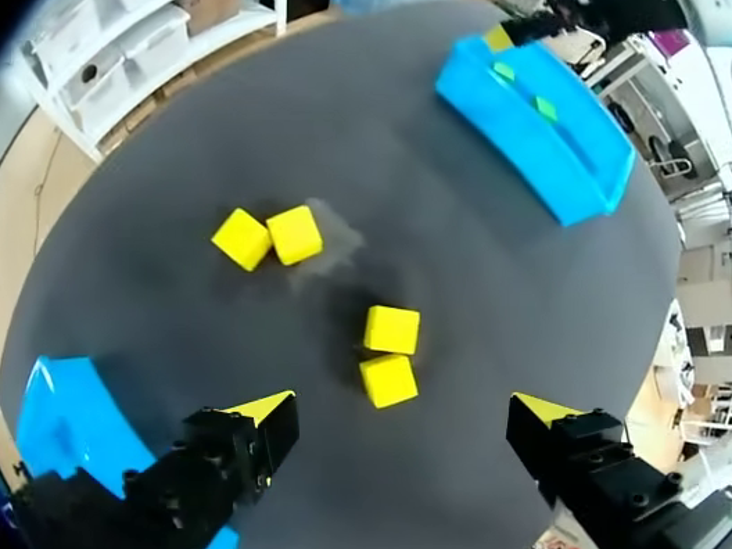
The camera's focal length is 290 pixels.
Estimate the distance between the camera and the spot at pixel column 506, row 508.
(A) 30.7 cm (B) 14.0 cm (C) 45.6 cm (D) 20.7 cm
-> D
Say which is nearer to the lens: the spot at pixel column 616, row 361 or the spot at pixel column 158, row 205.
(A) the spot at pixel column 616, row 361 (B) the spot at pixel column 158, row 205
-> B
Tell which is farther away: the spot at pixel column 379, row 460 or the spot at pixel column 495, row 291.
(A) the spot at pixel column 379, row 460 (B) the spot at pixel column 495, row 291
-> B
